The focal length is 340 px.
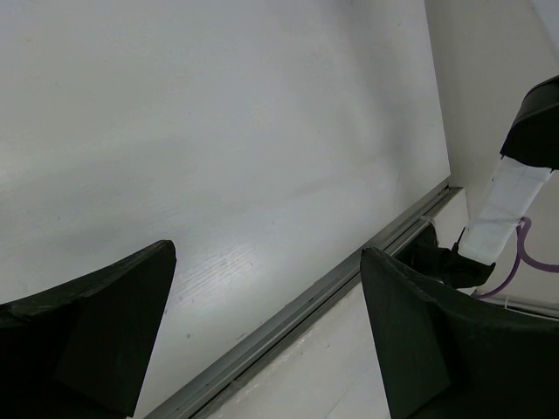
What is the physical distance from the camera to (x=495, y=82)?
708 millimetres

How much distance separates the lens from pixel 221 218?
375 mm

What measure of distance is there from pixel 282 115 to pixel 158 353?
303 millimetres

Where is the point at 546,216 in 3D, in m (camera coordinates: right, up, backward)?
(0.575, -0.007, -0.731)

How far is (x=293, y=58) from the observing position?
1.464 feet

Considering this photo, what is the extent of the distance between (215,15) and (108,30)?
0.393 ft

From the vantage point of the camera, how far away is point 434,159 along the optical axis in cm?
73.1

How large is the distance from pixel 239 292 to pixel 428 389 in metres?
0.33

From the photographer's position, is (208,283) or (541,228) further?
(541,228)

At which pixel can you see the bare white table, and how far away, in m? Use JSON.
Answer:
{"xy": [218, 131], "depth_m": 0.371}

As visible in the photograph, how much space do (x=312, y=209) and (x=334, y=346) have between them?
0.20 m

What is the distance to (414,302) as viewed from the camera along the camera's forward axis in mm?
90

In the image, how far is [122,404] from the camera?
0.338 ft

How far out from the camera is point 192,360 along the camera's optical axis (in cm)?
35.4

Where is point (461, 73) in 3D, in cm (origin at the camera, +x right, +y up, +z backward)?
(40.0, 30.5, -74.6)

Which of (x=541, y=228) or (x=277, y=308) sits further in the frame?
(x=541, y=228)

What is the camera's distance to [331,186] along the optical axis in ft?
1.64

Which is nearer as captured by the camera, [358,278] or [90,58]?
[90,58]
